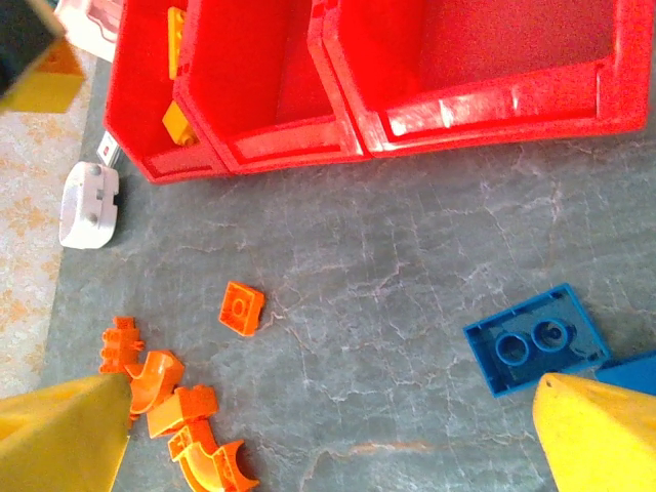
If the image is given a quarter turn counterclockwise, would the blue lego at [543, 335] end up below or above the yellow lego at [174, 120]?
above
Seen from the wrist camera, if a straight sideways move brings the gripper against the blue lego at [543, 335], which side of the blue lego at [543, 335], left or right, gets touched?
left
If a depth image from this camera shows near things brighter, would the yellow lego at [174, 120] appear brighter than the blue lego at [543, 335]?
no
